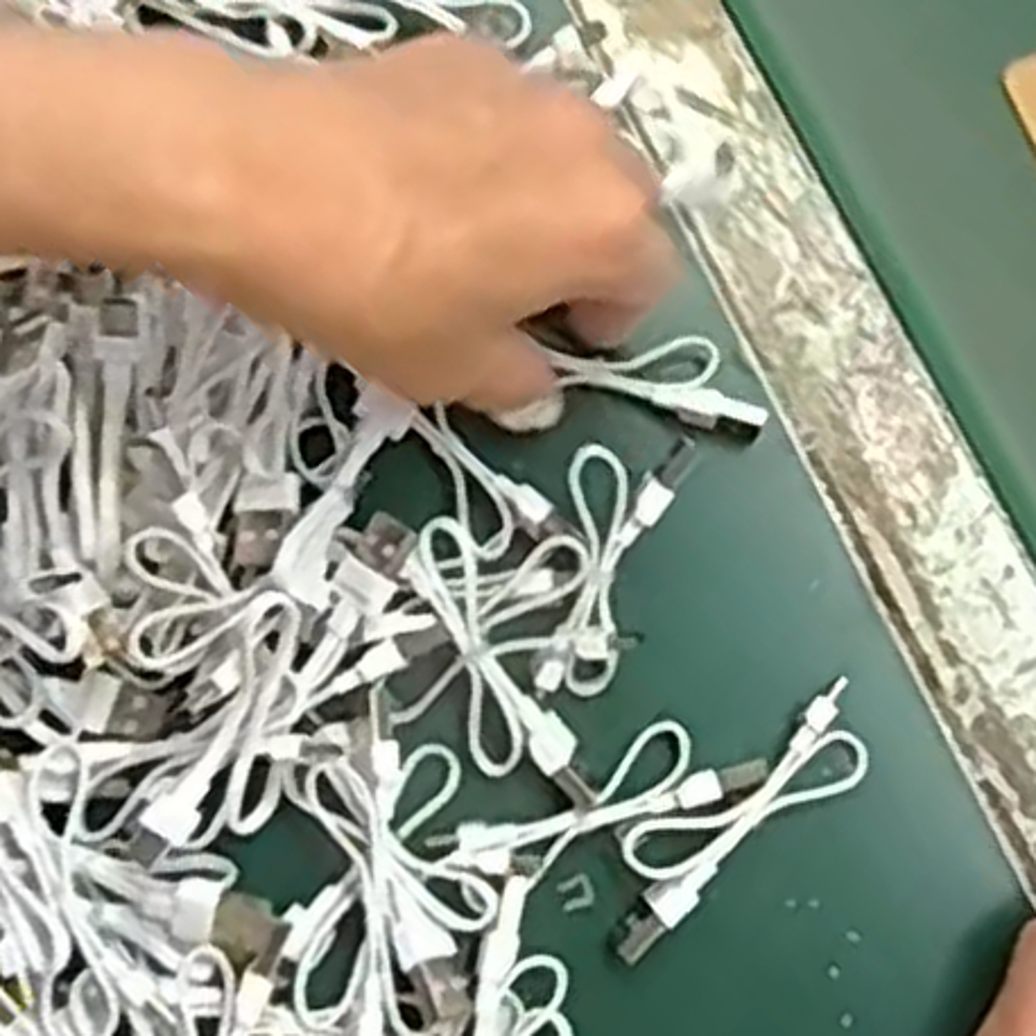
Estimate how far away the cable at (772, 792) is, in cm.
35.1
